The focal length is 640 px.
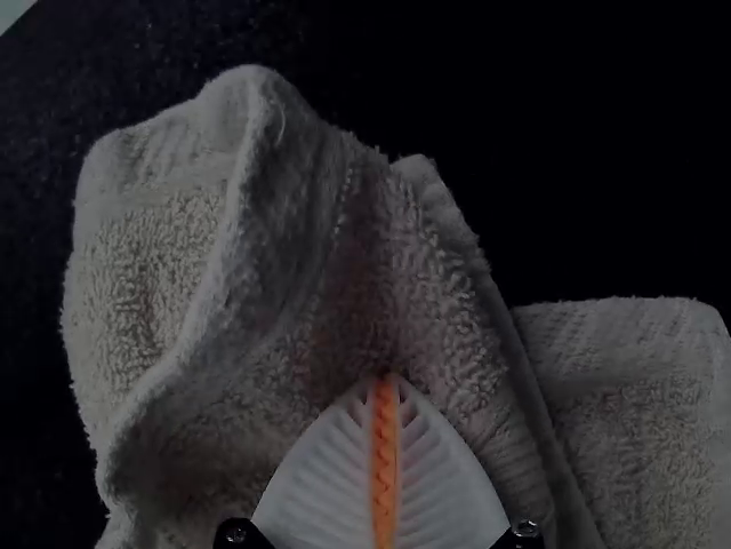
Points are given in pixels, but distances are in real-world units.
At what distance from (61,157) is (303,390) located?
0.483ft

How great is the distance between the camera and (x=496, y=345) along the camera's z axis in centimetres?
11.8

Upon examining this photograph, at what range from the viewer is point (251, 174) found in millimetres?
112

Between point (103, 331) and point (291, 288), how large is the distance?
47mm

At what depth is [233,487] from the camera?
128 mm

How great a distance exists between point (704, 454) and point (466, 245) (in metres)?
0.068

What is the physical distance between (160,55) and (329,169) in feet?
0.405

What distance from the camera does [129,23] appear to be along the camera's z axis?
0.715ft

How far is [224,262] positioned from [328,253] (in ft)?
0.066

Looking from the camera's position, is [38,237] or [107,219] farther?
[38,237]

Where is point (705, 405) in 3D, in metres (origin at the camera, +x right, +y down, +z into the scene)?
(0.070, 0.025, 0.114)

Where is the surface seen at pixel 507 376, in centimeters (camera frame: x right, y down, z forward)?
(2.5, 1.7, 11.7)

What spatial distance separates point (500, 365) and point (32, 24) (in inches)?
11.46

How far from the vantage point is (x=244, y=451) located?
0.125 metres

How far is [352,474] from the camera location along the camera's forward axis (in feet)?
0.364

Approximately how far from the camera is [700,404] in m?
0.115

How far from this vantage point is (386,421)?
118 millimetres

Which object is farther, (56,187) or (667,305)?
(56,187)

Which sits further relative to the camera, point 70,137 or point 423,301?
point 70,137

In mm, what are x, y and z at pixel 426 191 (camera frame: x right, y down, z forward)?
(11, -19, 130)

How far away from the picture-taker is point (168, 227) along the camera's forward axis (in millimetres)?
131
